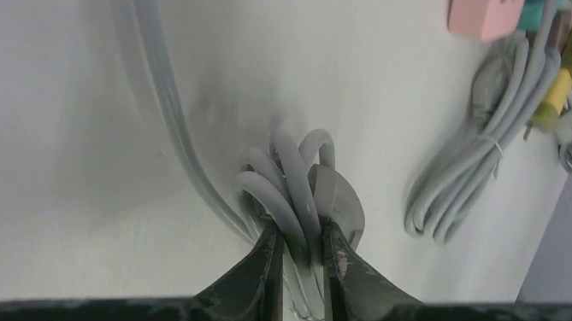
Would turning the camera to the right make the pink power strip near [486, 4] drift toward the edge of the frame? Answer: no
If you read the photo like a line of Hebrew text, does the pink power strip near [486, 4] come before or after the middle? Answer: before
